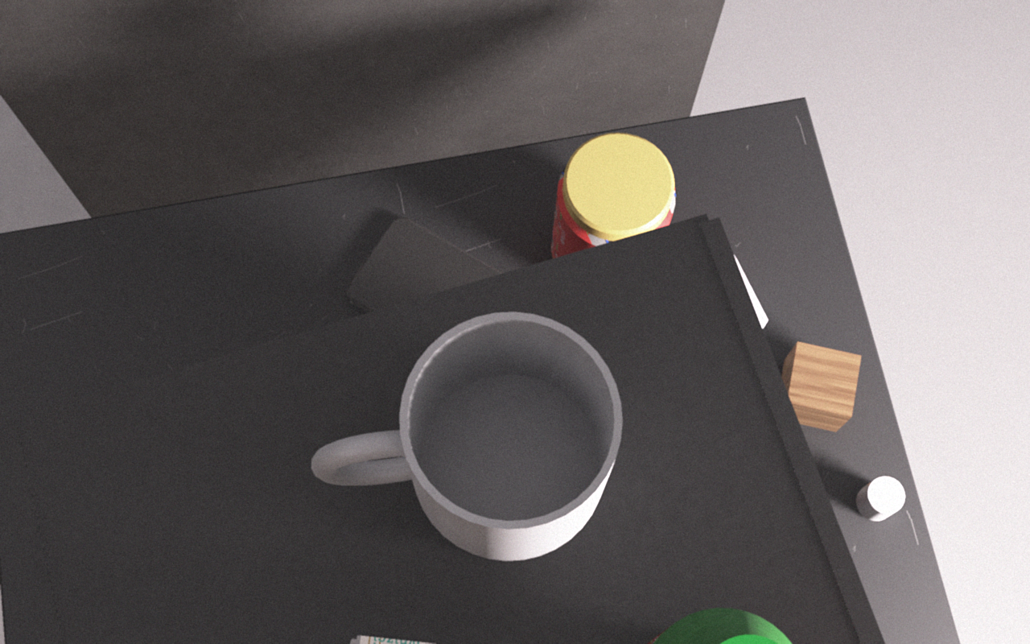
Which one is farther, camera-wise: the mug @ column 496, row 436 or the block @ column 821, row 385?
block

Which is nearest the camera out of the cylinder @ column 880, row 498 and the spot at pixel column 887, row 301?
cylinder @ column 880, row 498

camera to the spot at pixel column 394, row 229 distance pls
Report lengths in millimeters.
947

Compared to the spot at pixel column 555, row 358, how much farther from the lens is the spot at pixel column 941, row 207? Report lengths in millimeters.
1386

